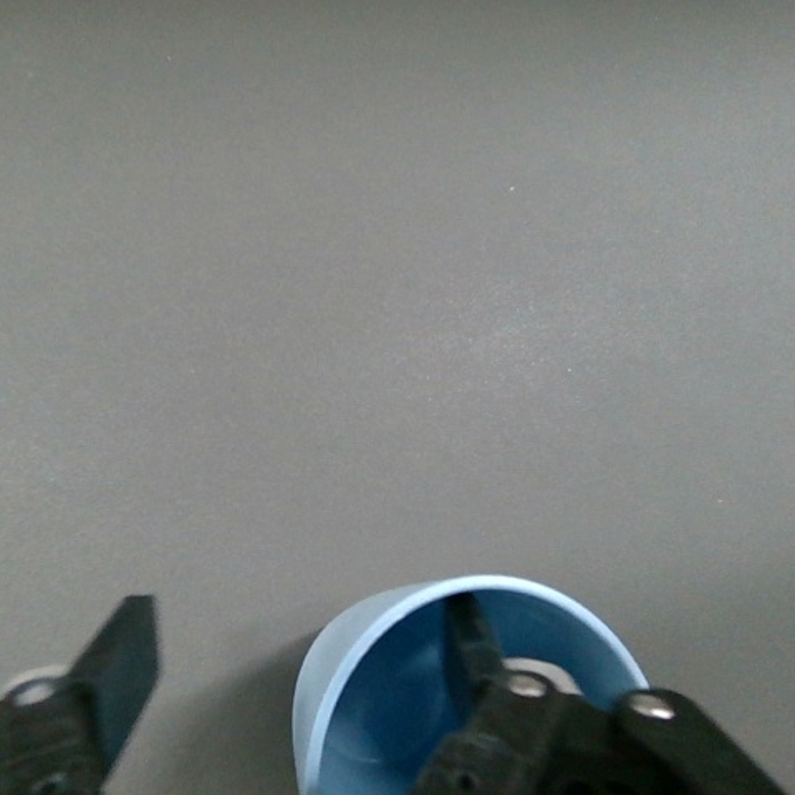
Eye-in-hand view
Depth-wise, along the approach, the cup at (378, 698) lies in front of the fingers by 5.2 centimetres.
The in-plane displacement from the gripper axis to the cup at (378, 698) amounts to 2.3 centimetres right and 4.3 centimetres down.
